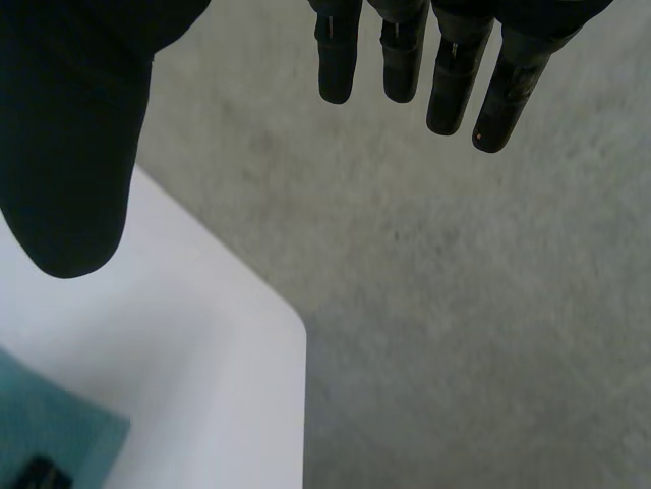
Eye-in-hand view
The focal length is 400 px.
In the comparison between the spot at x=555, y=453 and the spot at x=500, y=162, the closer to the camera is the spot at x=500, y=162.
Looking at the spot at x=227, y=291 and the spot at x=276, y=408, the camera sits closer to the spot at x=276, y=408.
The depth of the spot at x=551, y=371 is 72.0 centimeters.
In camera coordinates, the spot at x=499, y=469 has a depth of 80.8 centimeters.
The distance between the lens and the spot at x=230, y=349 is 45.8 centimeters.
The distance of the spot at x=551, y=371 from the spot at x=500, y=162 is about 40.3 centimeters.
